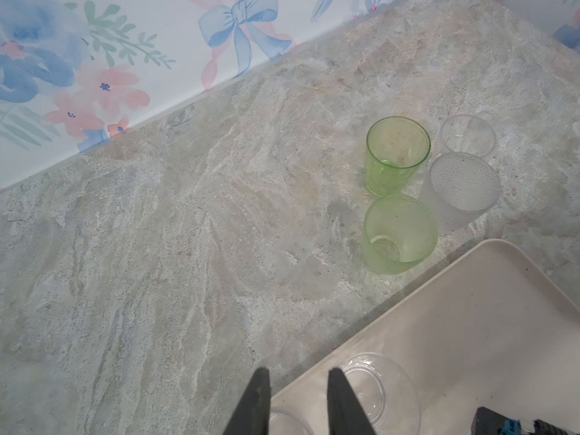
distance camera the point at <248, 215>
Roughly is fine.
16 inches
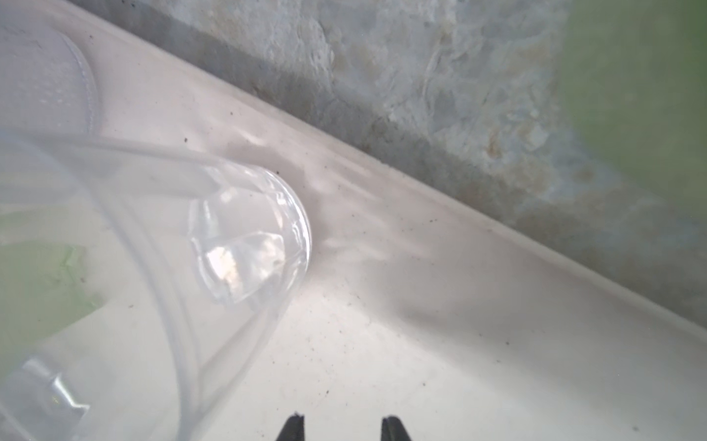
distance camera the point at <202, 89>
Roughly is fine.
5 inches
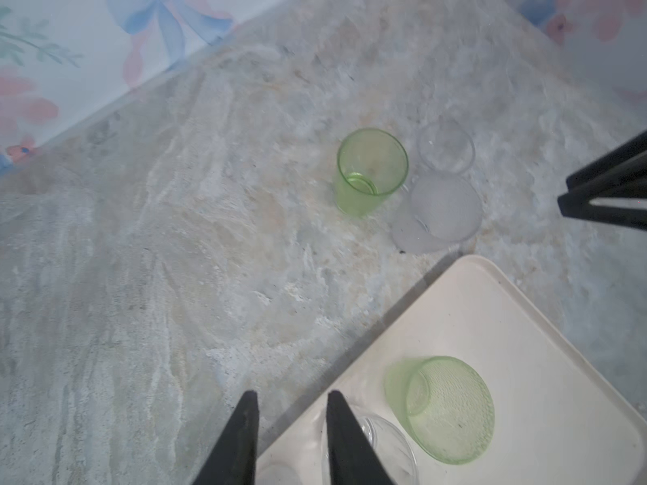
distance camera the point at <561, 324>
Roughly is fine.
14 inches
